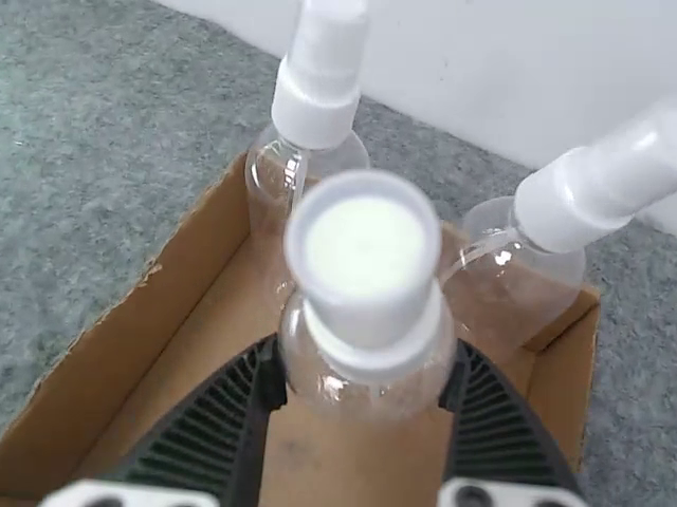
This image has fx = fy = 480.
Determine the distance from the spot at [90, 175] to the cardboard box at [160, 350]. ~4.4in
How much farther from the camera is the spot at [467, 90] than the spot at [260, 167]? ~4.7in
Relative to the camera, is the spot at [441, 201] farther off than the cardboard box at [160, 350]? yes
